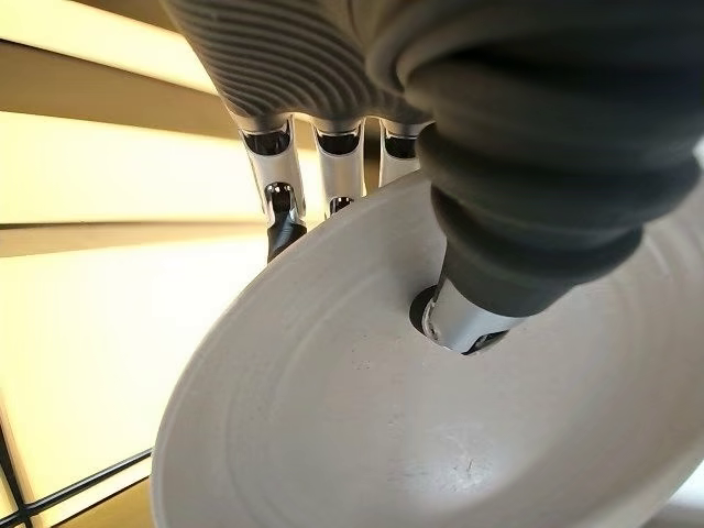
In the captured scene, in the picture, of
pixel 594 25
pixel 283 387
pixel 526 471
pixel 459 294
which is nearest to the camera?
pixel 594 25

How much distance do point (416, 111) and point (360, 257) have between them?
0.04m

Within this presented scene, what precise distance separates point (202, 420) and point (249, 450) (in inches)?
1.03

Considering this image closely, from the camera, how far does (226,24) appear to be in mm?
67

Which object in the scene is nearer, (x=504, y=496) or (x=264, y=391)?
(x=264, y=391)

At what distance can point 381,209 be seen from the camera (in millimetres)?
88

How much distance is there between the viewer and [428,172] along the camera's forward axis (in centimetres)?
6.4

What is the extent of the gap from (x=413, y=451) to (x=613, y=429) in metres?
0.10

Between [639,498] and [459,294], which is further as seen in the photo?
[639,498]

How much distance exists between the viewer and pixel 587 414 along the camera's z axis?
0.526 ft

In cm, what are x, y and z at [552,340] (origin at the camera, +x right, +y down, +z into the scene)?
(7.7, 2.3, 13.8)

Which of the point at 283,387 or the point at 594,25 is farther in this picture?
the point at 283,387

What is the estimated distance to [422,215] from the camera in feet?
0.31

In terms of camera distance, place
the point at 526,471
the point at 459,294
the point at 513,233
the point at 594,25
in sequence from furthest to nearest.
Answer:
the point at 526,471 → the point at 459,294 → the point at 513,233 → the point at 594,25

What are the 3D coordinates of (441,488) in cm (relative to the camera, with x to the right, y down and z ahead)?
(3.8, 9.5, 15.9)

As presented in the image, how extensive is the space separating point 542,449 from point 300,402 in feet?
0.40

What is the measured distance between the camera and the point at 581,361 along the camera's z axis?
14.5cm

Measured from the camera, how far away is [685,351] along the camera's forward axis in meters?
0.14

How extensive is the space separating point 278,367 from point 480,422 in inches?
3.75

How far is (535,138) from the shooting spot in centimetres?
4.6

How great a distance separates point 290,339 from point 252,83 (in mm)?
71

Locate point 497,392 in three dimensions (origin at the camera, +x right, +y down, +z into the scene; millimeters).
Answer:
(59, 46, 146)

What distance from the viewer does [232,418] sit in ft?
0.38
